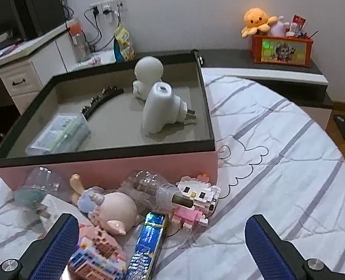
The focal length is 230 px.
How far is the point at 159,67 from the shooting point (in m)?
0.355

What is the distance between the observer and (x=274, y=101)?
1.116 feet

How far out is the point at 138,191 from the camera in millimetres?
213

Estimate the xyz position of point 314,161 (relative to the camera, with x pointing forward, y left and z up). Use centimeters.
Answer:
(24.5, -17.1, -2.3)

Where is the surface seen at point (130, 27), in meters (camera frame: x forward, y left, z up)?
(1.344, 0.255, 0.710)

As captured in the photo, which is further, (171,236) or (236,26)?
(236,26)

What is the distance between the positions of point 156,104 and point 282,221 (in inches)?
7.70

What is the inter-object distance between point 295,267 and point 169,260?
144 millimetres

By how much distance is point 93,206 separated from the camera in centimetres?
21.2

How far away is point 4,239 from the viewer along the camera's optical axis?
0.208 m

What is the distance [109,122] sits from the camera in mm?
350

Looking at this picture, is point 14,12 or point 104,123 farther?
point 14,12

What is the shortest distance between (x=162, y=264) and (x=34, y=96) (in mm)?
1282

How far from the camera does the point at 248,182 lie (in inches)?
9.39

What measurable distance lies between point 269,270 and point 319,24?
152.1 centimetres

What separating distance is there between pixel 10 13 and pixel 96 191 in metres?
1.663

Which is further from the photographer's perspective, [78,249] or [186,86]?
[186,86]

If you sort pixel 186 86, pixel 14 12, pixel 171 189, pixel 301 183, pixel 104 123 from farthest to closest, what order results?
pixel 14 12, pixel 186 86, pixel 104 123, pixel 301 183, pixel 171 189

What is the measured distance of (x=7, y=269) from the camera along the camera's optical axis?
0.191ft

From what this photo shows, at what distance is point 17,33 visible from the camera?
4.278 ft

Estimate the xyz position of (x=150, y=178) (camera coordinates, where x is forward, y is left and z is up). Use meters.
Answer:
(0.206, 0.020, -0.035)

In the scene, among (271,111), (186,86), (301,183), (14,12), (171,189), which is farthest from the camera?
(14,12)

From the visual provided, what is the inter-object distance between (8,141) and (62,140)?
0.296 feet
